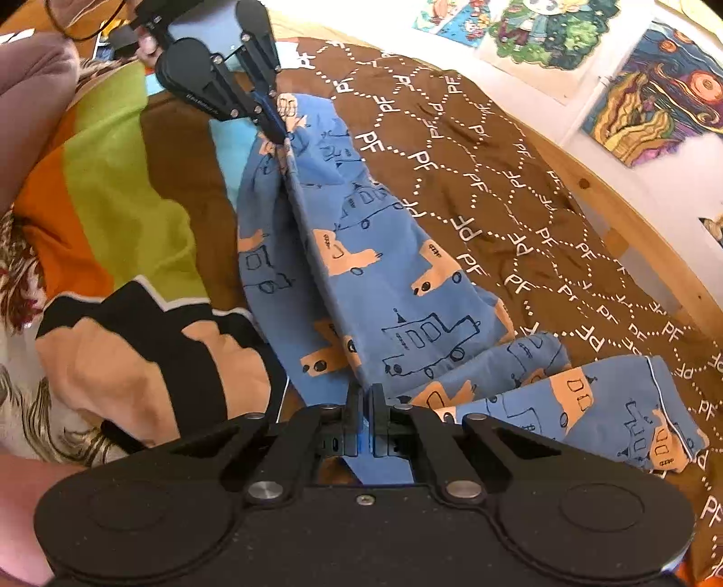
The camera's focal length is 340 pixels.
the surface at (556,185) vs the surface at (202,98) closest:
The surface at (202,98).
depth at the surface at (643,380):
25.2 centimeters.
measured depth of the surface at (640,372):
25.4 centimeters.
